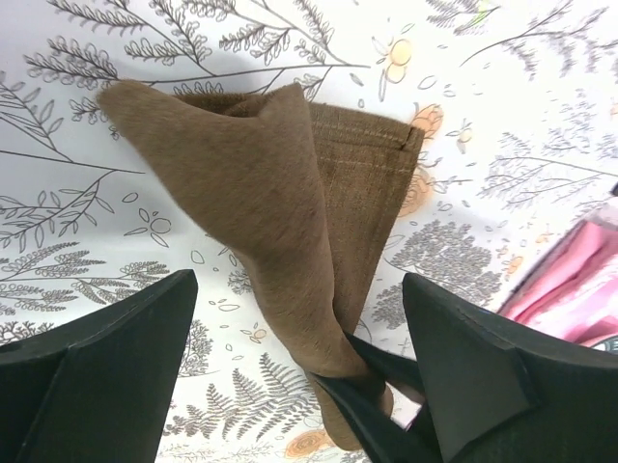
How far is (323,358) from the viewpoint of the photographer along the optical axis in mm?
191

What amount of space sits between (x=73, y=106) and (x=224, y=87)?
51 mm

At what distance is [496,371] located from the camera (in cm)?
7.8

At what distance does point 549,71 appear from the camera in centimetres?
19.5

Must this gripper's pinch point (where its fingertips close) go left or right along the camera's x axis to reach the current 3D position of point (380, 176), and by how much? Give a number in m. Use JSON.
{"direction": "right", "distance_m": 0.041}

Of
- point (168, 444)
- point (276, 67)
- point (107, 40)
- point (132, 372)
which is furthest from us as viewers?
point (168, 444)

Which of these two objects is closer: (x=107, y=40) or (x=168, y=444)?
(x=107, y=40)

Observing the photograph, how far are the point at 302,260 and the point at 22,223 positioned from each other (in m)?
0.107

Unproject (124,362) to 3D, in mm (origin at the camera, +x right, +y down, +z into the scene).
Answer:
(-43, 31, 91)

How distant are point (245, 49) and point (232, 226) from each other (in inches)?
2.52

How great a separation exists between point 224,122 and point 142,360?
7.7 centimetres

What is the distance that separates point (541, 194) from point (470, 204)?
2.45 inches

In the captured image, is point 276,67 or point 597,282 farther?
point 597,282

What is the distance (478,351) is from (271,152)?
0.088m

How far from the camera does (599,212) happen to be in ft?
0.962

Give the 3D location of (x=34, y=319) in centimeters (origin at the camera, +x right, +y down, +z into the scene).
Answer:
(-11.7, 3.7, 16.4)

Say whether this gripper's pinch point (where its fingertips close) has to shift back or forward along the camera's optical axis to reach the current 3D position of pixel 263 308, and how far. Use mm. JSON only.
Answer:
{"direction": "forward", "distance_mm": 20}

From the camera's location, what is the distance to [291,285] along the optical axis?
16.0cm

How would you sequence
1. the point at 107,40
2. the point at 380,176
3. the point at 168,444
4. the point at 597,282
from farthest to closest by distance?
the point at 597,282
the point at 168,444
the point at 380,176
the point at 107,40

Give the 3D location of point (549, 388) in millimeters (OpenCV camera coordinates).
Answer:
(41, 25, 61)

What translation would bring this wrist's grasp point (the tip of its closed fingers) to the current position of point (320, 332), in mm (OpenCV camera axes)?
(10, 29, 32)

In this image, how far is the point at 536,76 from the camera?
0.635ft

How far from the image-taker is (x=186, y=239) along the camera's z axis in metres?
0.170

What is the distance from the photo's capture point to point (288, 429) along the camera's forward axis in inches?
11.77

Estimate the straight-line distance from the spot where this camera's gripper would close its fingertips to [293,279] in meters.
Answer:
0.009

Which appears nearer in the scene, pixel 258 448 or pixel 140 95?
pixel 140 95

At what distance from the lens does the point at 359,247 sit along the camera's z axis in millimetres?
208
